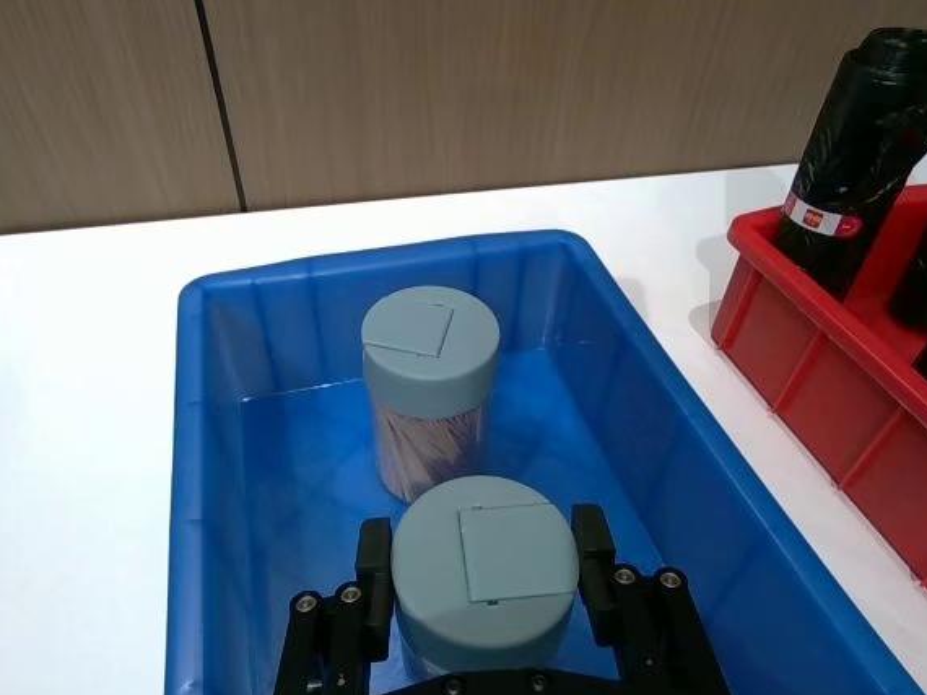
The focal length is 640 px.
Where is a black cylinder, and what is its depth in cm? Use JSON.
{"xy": [893, 85], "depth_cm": 24.0}
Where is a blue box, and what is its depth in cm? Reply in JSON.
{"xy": [596, 422], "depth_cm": 29.1}
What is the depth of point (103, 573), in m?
0.249
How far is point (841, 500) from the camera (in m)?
0.284
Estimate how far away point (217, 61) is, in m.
0.373
